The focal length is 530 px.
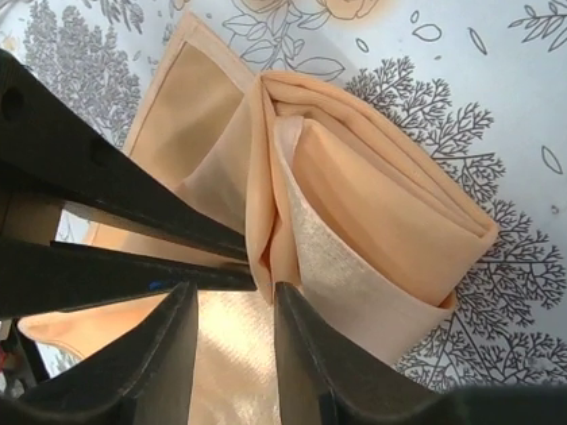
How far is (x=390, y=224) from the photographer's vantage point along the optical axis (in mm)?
143

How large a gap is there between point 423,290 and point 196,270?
0.07m

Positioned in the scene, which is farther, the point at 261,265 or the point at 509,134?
the point at 261,265

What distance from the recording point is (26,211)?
6.00 inches

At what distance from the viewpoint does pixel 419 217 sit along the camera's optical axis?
0.14m

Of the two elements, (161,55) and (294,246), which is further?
(161,55)

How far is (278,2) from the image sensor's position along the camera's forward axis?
0.19 metres

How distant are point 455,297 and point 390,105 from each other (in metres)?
0.06

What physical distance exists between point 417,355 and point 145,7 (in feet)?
0.64

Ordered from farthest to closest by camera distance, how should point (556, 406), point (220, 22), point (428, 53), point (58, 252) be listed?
point (220, 22)
point (428, 53)
point (58, 252)
point (556, 406)

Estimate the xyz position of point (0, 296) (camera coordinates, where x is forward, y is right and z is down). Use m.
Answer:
(0.116, -0.065, 0.019)

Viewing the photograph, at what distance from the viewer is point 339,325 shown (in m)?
0.15

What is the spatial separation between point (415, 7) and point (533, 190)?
62 millimetres

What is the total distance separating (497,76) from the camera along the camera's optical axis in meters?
0.14

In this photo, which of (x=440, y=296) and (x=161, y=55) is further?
(x=161, y=55)

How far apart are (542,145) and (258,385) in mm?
138

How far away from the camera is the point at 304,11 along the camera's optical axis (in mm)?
185

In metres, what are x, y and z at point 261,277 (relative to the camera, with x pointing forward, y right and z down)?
(0.168, -0.007, 0.021)

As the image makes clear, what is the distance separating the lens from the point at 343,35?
175 millimetres

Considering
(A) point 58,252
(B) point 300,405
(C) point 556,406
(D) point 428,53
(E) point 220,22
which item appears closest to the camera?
(C) point 556,406

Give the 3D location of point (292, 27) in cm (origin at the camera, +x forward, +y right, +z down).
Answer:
(18.9, 0.3, -6.5)

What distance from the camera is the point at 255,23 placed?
0.20 m
